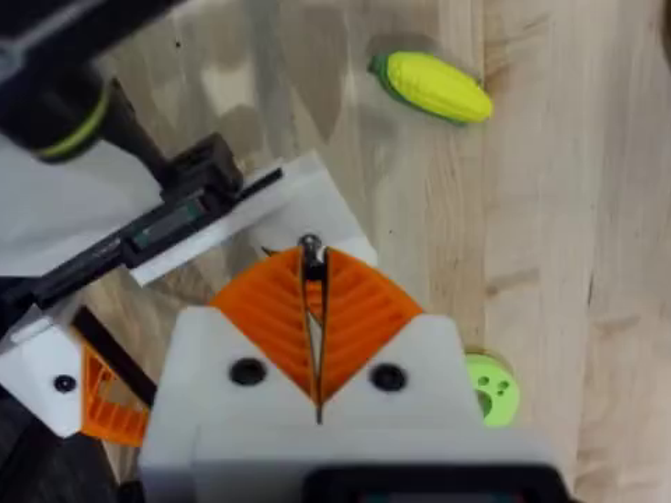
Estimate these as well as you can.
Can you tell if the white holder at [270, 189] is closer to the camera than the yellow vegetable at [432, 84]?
Yes.
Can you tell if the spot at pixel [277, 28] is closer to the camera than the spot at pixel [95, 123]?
No.
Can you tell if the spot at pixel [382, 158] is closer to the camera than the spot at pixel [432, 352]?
No.
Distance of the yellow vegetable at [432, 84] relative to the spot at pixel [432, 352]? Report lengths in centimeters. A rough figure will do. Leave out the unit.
24
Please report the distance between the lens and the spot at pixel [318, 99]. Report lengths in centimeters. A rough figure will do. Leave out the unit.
36
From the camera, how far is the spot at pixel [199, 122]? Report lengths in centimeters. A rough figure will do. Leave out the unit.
36
